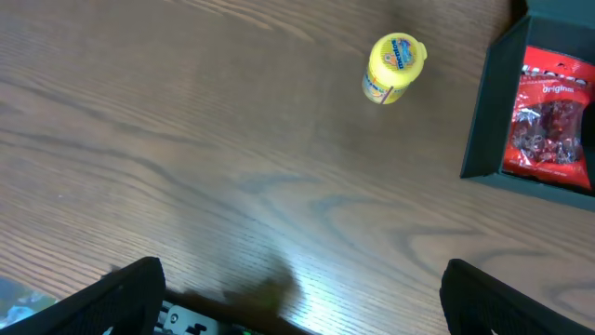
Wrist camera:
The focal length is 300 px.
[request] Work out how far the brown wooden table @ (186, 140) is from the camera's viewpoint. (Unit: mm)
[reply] 416
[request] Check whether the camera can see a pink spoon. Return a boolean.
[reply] False
